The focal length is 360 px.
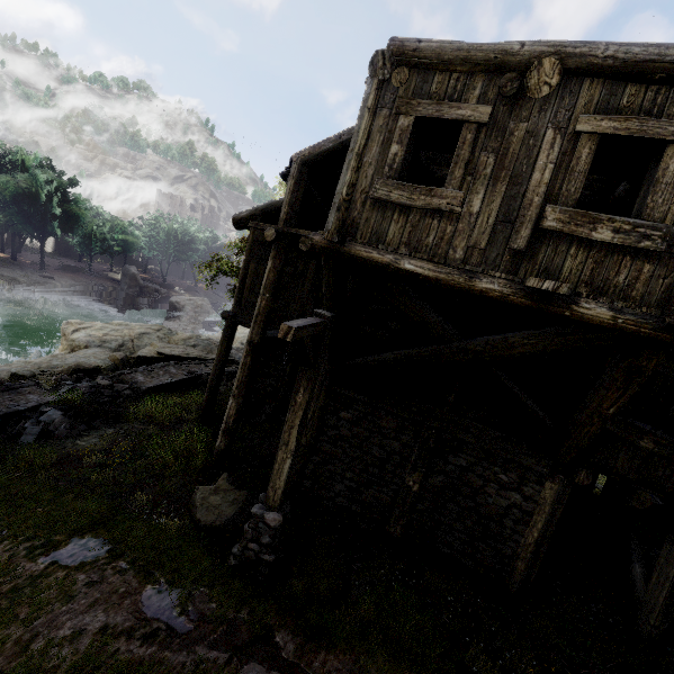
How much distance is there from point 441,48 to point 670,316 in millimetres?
4511

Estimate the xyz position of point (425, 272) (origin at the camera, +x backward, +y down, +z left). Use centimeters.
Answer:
(-520, -92, -127)

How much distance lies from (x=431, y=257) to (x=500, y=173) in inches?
54.5

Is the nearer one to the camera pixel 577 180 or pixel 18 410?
pixel 577 180

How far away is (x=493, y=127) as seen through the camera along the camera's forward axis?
4.95 meters

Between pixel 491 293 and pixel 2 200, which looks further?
pixel 2 200

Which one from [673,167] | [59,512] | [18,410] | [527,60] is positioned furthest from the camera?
[18,410]

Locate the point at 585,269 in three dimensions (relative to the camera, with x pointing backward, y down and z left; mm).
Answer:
(-4620, -855, -3153)

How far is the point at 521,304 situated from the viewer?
190 inches

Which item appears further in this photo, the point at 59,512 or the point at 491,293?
the point at 59,512

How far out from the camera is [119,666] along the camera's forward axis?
4.30m

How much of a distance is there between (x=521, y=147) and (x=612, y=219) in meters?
1.47

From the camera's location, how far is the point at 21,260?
43.9 metres

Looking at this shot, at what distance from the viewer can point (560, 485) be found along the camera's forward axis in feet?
21.8

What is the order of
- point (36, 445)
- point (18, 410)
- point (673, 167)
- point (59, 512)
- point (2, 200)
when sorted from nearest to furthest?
1. point (673, 167)
2. point (59, 512)
3. point (36, 445)
4. point (18, 410)
5. point (2, 200)

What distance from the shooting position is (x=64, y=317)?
1328 inches

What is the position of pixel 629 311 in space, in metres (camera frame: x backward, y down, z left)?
(-4.39, -0.31, -3.52)

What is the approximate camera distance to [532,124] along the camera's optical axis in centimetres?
478

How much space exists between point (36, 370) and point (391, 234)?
18.6 metres

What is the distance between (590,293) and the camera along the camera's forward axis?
4612 mm

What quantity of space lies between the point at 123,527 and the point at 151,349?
56.3ft

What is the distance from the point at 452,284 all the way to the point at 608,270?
1.84m

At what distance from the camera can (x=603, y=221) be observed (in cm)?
446
